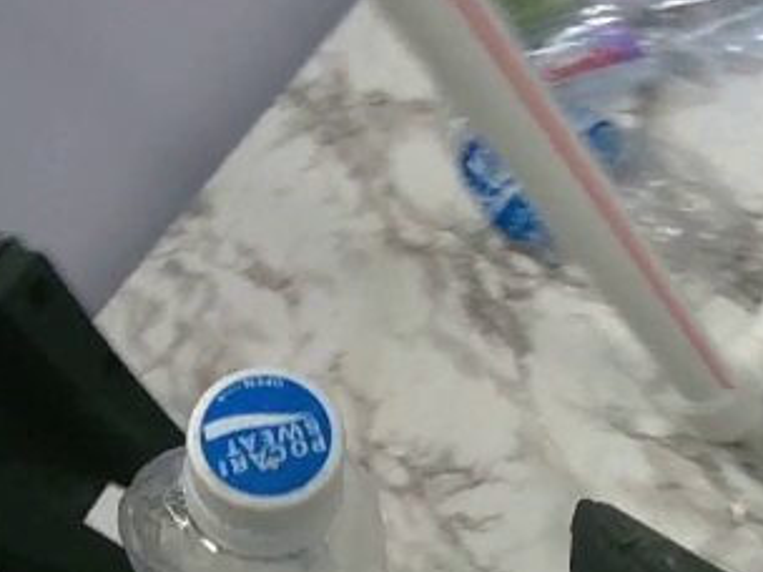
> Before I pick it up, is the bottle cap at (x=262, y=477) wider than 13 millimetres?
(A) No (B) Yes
(B)
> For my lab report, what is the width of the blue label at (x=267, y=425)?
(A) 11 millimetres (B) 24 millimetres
(B)
